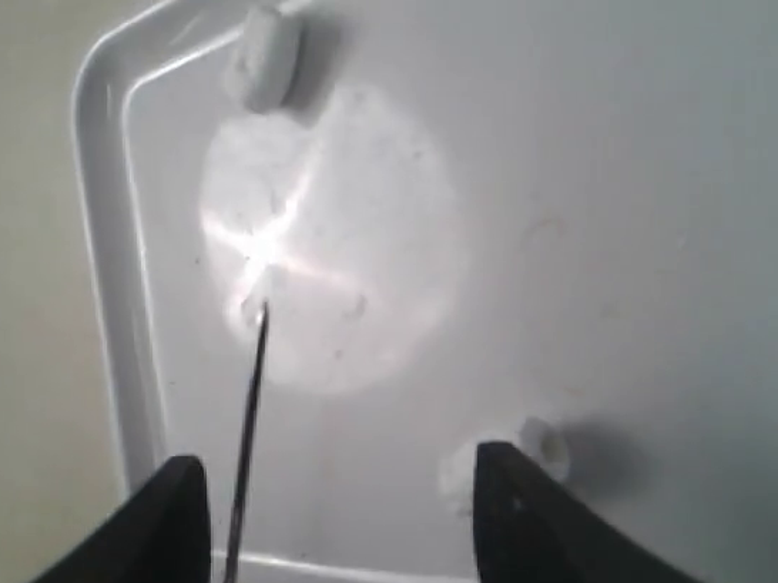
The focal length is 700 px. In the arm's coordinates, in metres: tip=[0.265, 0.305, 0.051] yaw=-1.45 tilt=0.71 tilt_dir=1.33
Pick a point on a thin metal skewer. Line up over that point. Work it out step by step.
Thin metal skewer: at (231, 566)
Where the gripper would land: (500, 431)
Gap right in the picture ≈ -0.087 m
Gap up in the picture ≈ -0.060 m
Picture right, in the arm's axes = (cos(yaw), sin(yaw)) = (cos(-1.45), sin(-1.45)) = (0.121, -0.993)
Picture up, in the arm's axes = (-sin(yaw), cos(yaw)) = (0.993, 0.121)
Move = gap right × picture right + gap up × picture up = -0.087 × (0.121, -0.993) + (-0.060) × (0.993, 0.121) = (-0.070, 0.079) m
New position = tip + move = (0.265, 0.305) + (-0.070, 0.079) = (0.195, 0.384) m
Distance to move = √((-0.070)² + 0.079²) = 0.106 m
Lined up before the move (within 0.02 m)? 0.106 ≥ 0.02, so no
